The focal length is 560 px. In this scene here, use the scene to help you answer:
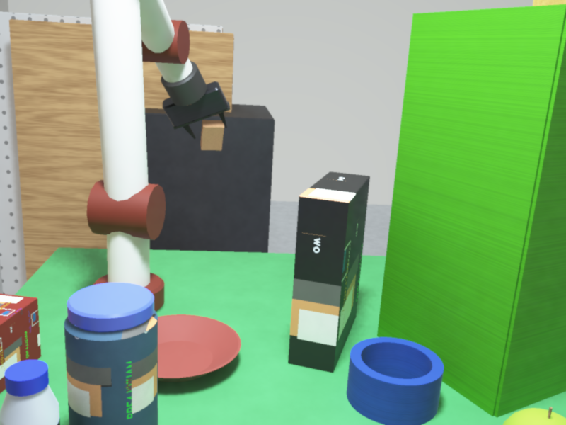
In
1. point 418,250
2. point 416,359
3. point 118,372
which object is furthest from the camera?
point 418,250

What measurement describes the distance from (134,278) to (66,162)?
1314mm

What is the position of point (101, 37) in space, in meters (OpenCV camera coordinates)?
(-0.214, -0.207, 0.656)

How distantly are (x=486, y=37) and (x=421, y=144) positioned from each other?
0.139 m

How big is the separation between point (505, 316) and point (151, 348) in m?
0.350

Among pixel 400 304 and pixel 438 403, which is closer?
pixel 438 403

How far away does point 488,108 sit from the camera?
22.11 inches

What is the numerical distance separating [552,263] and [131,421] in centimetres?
43.2

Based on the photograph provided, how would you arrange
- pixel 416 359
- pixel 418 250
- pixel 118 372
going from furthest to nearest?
pixel 418 250
pixel 416 359
pixel 118 372

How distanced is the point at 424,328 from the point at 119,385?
371mm

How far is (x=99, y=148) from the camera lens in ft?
6.313

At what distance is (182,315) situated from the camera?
723 mm

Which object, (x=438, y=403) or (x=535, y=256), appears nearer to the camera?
(x=535, y=256)

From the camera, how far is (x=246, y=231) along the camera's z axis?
187.4cm

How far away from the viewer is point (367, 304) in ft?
2.787

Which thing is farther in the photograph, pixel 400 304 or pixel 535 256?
pixel 400 304

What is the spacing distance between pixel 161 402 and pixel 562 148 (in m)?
0.471

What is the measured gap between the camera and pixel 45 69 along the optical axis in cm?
184.2

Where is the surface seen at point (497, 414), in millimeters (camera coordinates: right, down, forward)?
(227, 212, 587)

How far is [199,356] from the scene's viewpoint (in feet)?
2.182

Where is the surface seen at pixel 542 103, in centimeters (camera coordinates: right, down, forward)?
(23.8, -10.0, 50.9)

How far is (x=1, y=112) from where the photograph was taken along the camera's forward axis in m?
2.091

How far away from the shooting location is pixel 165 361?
650 millimetres
